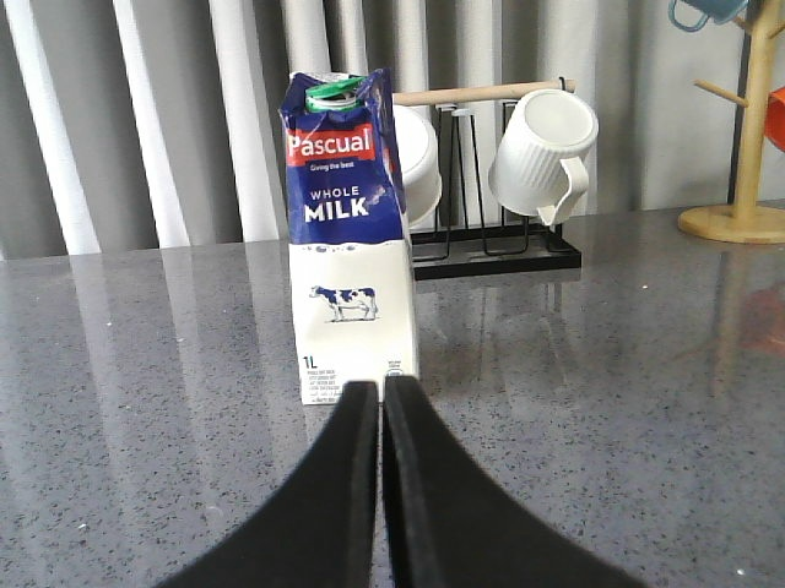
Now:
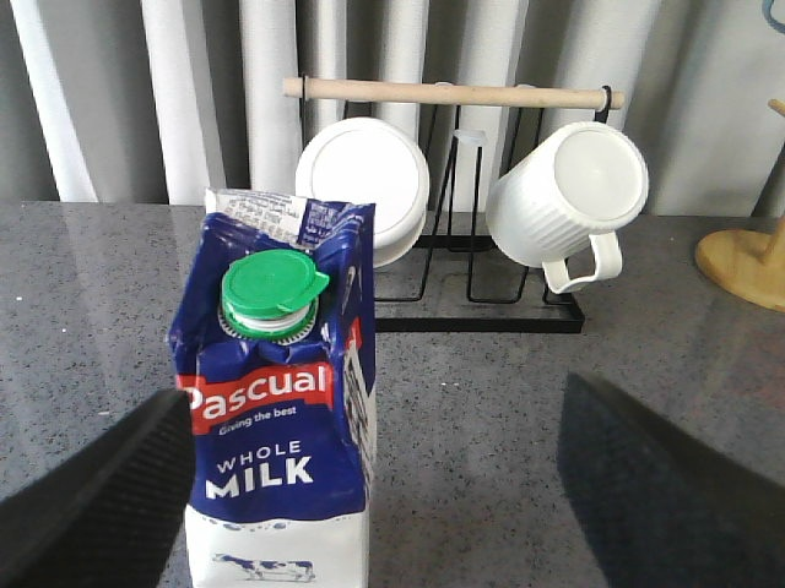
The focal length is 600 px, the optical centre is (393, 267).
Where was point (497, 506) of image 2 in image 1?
[517, 343]
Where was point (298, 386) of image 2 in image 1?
[353, 147]
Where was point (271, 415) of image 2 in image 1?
[339, 166]
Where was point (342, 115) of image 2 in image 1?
hidden
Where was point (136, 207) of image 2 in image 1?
[219, 245]
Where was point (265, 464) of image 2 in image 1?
[338, 202]
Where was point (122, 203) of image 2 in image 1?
[208, 244]
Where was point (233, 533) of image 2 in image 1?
[322, 255]
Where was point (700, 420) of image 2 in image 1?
[682, 296]
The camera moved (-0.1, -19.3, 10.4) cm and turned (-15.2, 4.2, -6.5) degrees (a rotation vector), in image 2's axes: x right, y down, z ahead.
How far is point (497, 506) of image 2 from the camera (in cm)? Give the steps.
Same point in image 1: (517, 343)
Lens distortion: small
Corrected for the turn = (517, 343) rotated by (15.2, -4.2, 6.5) degrees = (471, 194)
Parallax in y = 194 − 506 = -312 px
Pixels from centre = 194 − 267 = -73 px
Depth = (focal length × move down − pixels from centre × move ahead) / parallax = (600 × (-19.3) − (-73) × 10.4) / (-312) = (-11580 − (-759.2)) / (-312) = -10820.8 / (-312) = 34.7 cm
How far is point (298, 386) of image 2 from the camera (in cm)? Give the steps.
Same point in image 1: (353, 147)
Lens distortion: small
Corrected for the turn = (353, 147) rotated by (15.2, -4.2, 6.5) degrees = (327, -41)
Parallax in y = -41 − 386 = -427 px
Pixels from centre = -41 − 267 = -308 px
Depth = (focal length × move down − pixels from centre × move ahead) / parallax = (600 × (-19.3) − (-308) × 10.4) / (-427) = (-11580 − (-3203.2)) / (-427) = -8376.8 / (-427) = 19.6 cm
